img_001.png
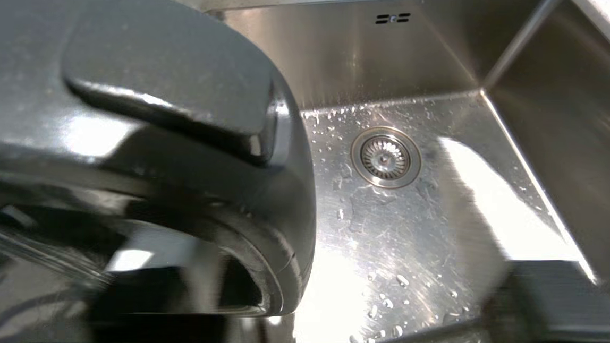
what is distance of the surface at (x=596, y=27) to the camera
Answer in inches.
Maybe 17.8 inches.

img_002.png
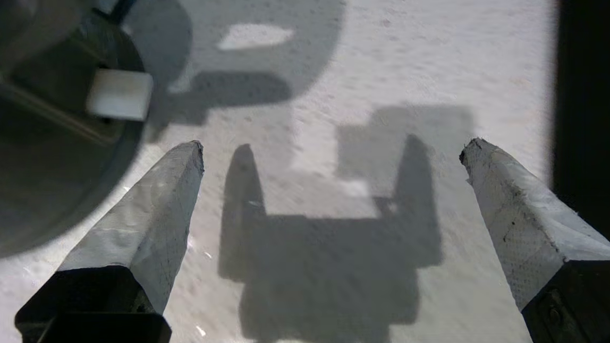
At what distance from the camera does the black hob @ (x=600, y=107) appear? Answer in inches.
It's about 6.9 inches away.

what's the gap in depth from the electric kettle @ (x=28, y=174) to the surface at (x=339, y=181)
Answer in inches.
Around 2.1 inches deeper.

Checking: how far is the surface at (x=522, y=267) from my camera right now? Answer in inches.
3.5 inches or so.

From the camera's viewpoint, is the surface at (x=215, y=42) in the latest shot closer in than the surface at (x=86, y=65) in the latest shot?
No

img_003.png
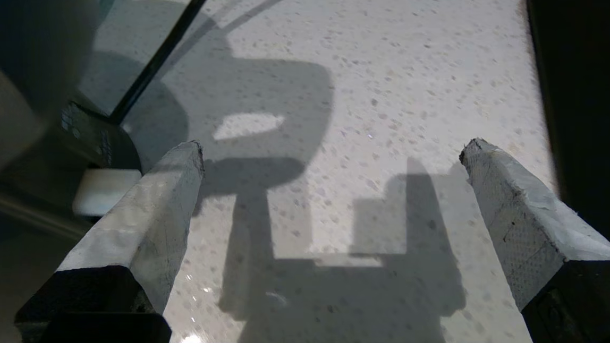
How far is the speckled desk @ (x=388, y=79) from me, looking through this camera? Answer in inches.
Somewhere near 8.2 inches.

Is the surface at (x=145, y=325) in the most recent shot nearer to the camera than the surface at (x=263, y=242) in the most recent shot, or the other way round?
The surface at (x=145, y=325) in the most recent shot is closer.

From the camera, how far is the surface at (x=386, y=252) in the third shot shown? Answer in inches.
I'd estimate 6.5 inches.

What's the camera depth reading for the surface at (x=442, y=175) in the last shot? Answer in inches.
About 7.0 inches.

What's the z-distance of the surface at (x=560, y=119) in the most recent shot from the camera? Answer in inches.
Depth: 7.2 inches.

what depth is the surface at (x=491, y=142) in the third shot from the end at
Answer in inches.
Approximately 23.8 inches.

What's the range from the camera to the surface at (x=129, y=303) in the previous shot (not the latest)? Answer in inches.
Depth: 2.9 inches.

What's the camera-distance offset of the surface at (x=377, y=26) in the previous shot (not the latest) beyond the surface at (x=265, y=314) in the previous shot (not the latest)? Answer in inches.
By about 1.4 inches.

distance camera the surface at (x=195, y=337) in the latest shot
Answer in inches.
Its depth is about 6.1 inches.

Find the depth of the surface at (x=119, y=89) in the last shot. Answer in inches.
Estimated at 8.8 inches.

